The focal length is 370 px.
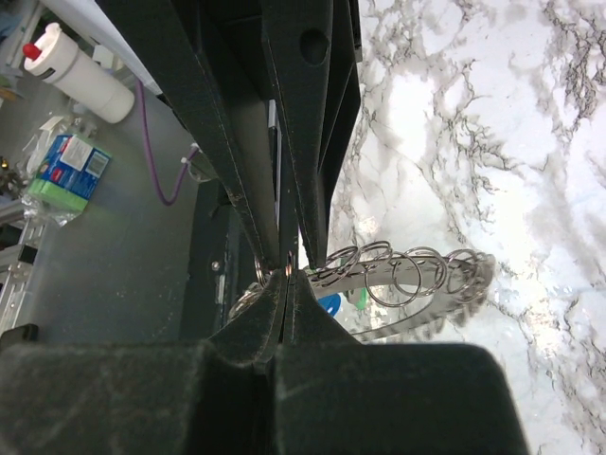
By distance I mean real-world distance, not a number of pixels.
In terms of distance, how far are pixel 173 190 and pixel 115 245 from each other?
0.132m

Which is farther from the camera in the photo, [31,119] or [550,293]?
[31,119]

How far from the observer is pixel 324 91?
11.0 cm

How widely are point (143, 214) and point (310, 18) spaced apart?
0.545m

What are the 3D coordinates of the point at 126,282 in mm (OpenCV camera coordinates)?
(-259, 77, 535)

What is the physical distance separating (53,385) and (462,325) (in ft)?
1.087

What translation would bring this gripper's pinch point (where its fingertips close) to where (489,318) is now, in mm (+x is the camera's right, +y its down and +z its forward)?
(160, 54, 160)

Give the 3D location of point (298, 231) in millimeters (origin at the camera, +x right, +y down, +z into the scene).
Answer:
(-8, 3, 435)

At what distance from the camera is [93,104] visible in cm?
68.2

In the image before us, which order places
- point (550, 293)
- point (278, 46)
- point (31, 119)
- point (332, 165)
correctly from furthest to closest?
point (31, 119) > point (550, 293) > point (332, 165) > point (278, 46)

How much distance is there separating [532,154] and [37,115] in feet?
9.564

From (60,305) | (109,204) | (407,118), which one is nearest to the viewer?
(407,118)

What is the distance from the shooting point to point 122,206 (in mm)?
613

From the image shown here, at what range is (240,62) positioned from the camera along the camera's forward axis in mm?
141

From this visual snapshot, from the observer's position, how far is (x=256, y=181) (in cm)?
13.6

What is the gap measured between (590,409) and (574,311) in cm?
6.9

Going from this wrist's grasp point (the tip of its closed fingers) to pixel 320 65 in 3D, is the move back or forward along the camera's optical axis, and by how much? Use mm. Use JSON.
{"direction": "back", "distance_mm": 44}

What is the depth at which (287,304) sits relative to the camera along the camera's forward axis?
0.347ft

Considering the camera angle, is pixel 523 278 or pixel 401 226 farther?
pixel 401 226

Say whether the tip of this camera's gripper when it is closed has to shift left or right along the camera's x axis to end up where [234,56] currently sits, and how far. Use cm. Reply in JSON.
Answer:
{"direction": "left", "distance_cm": 2.0}

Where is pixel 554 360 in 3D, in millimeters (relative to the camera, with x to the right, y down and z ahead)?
(188, 99, 278)

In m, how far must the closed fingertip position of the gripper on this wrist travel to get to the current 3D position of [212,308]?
0.322

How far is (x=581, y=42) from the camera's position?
14.31 inches

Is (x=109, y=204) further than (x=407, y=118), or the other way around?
(x=109, y=204)

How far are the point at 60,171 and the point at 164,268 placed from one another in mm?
291

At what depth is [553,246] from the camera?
0.307 meters

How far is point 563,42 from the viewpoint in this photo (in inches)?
14.66
